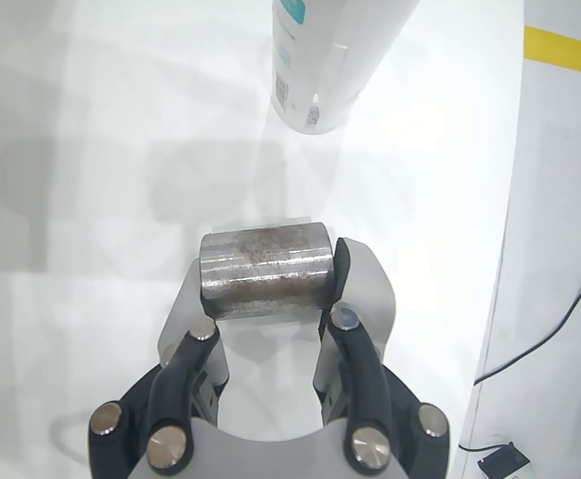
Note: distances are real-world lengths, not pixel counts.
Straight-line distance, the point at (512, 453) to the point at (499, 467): 0.065 m.
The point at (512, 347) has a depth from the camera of 0.780 m.
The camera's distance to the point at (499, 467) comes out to 0.819 m.
